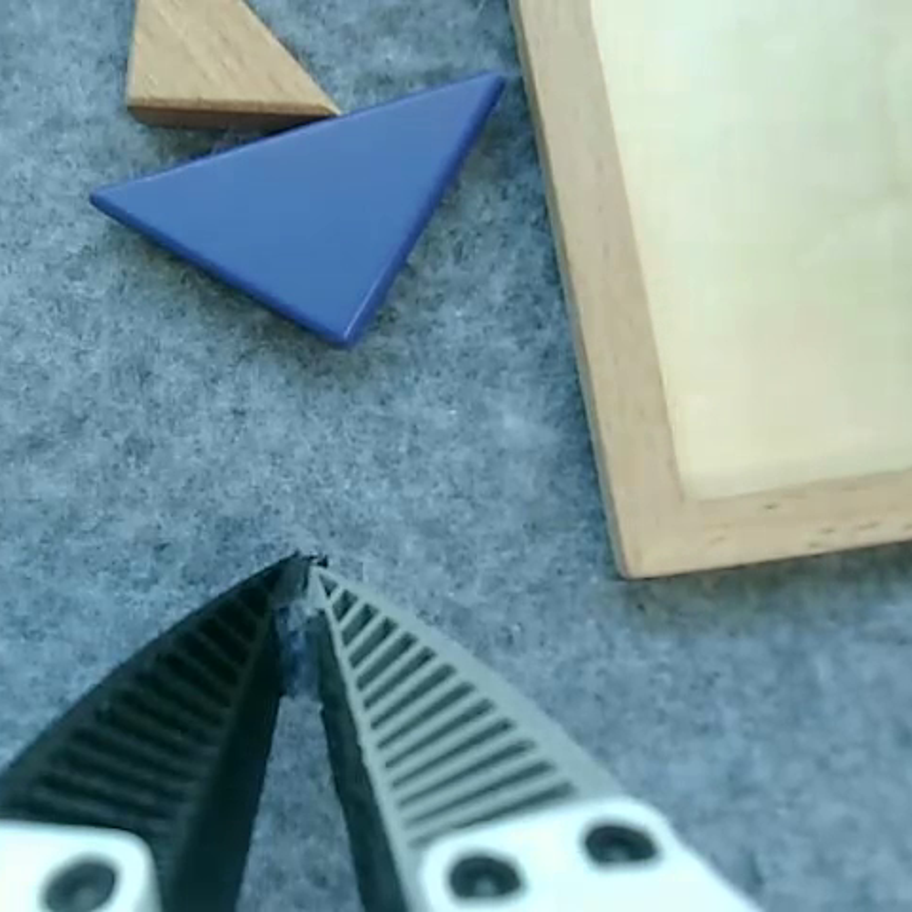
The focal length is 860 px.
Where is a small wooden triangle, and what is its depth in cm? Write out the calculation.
Pixel: (217, 57)
Opposite edges: (128, 62), (303, 66)
Size in the image = √((303 − 128)² + (66 − 62)²) = 175 px
Physical size ≈ 2.7 cm
Depth = focal length × physical size / size in the image = 860 × 2.7 / 175 = 13.3 cm
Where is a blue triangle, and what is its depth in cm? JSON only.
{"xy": [312, 200], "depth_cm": 12.7}
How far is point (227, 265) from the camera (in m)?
0.128
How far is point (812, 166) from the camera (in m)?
0.125
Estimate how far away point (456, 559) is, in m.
0.131
